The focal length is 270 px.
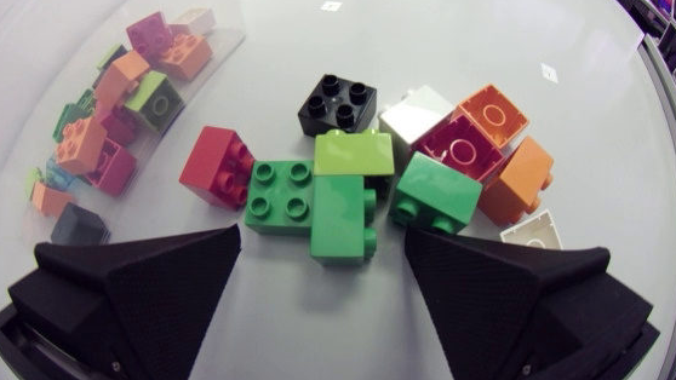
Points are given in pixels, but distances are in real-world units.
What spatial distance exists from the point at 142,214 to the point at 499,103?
0.731 feet

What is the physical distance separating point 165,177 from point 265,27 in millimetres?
147

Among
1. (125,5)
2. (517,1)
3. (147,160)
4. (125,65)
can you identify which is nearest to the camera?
(125,5)

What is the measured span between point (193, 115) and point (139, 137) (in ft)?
0.136

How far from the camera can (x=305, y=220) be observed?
4.45 inches

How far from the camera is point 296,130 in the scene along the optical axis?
15.3cm

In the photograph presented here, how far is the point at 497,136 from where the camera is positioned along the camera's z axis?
124 mm

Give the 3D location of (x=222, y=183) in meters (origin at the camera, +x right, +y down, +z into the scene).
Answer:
(-0.051, -0.002, 0.113)

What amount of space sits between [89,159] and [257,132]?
0.342 ft

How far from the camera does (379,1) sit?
0.199 metres

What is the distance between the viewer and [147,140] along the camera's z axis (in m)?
0.146

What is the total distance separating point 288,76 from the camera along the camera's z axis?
0.559 ft

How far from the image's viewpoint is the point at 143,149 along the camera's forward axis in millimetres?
145

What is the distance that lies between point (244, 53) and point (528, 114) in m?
0.212

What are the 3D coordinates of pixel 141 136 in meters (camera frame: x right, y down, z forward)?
(-0.124, -0.031, 0.138)

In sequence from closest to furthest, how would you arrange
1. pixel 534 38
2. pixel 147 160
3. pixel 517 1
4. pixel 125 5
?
pixel 125 5
pixel 147 160
pixel 534 38
pixel 517 1

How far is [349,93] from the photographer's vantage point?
132 millimetres

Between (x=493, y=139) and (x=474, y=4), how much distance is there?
17.3cm

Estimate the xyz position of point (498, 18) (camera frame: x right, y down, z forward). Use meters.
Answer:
(0.152, -0.152, 0.185)

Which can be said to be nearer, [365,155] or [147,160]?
[365,155]

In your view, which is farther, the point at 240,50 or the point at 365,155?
the point at 240,50

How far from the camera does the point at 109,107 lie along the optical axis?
0.345 ft

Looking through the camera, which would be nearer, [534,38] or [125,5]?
[125,5]
